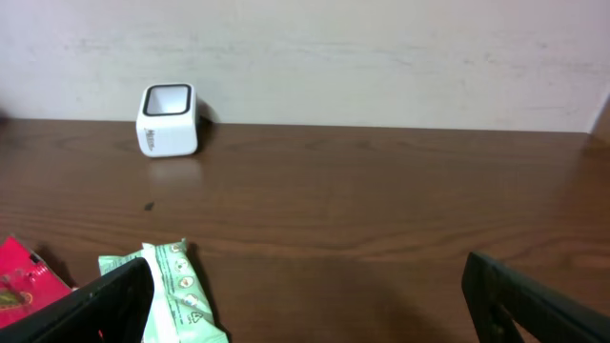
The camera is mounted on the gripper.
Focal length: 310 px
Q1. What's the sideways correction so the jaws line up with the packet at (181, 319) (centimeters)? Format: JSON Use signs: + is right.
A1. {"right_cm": -9.2}

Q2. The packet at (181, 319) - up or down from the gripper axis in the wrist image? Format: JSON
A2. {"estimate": "down"}

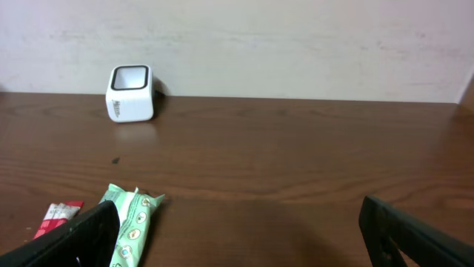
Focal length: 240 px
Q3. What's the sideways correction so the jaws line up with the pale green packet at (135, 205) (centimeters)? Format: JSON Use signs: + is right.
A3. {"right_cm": -11.0}

